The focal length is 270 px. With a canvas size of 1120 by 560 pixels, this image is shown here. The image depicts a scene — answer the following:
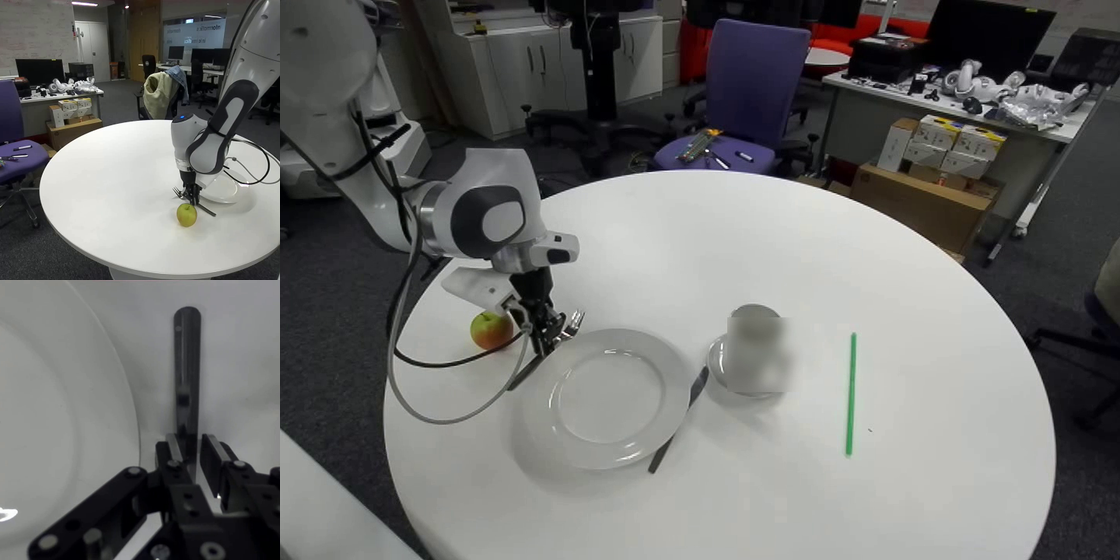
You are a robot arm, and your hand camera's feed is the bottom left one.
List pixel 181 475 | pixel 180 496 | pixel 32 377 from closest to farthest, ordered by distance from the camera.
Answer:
pixel 180 496 → pixel 181 475 → pixel 32 377

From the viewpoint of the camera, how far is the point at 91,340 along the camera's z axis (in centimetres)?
15.8

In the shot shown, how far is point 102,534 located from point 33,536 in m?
0.14

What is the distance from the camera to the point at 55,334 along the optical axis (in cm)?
16.5

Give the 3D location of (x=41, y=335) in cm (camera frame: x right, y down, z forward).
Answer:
(-6.2, -5.3, 16.9)

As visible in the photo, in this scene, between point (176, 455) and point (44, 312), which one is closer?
point (176, 455)

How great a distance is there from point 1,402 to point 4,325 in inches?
2.03

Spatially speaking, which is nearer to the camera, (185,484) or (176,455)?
(185,484)

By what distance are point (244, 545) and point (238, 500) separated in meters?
0.03

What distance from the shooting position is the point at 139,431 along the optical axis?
17.3 cm

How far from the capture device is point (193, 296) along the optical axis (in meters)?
0.16

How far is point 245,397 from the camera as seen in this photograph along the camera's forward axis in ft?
0.55

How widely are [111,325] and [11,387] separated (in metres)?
0.08

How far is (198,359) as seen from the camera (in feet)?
0.54

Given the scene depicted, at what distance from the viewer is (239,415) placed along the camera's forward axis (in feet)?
0.56

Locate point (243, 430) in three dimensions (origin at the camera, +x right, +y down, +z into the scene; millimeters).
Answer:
(66, 7, 171)

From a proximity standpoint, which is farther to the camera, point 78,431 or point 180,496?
point 78,431

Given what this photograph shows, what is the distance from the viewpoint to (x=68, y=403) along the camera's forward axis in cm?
17.7

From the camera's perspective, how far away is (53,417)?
0.18m

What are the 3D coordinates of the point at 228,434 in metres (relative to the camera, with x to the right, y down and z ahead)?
(0.058, 0.009, 0.173)

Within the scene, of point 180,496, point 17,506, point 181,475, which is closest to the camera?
point 180,496

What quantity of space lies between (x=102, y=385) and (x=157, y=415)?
4.1 cm

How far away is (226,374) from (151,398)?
0.05 m
